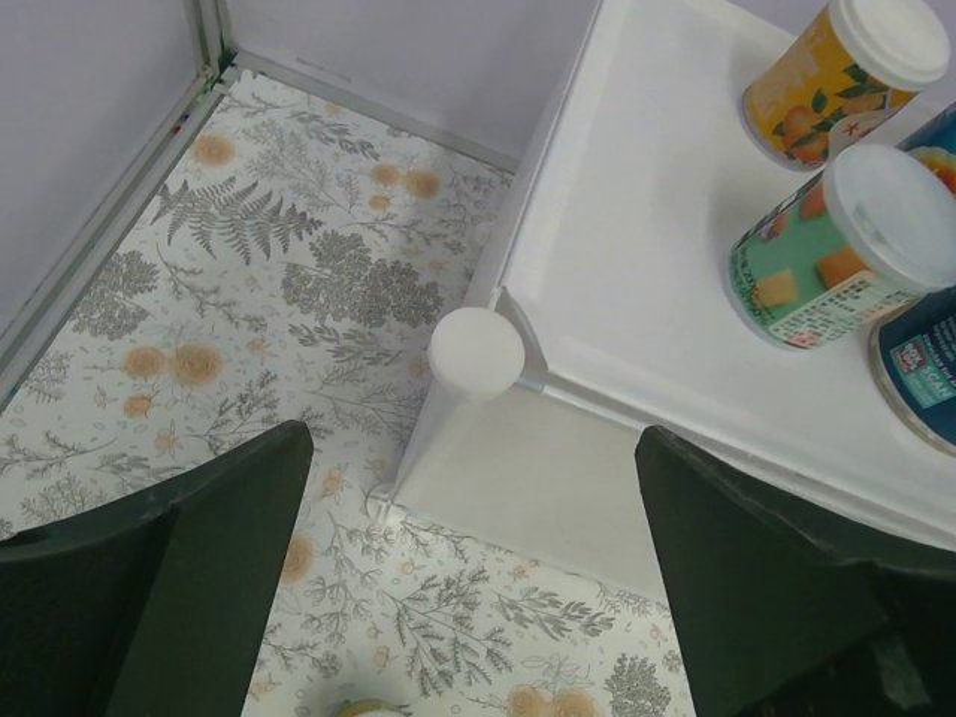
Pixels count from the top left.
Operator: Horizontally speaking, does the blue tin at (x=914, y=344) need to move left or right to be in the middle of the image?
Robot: left
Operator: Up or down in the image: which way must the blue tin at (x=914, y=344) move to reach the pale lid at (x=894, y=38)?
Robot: up
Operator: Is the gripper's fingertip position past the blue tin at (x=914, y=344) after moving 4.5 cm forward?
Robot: no
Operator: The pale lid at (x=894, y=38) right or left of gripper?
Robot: right
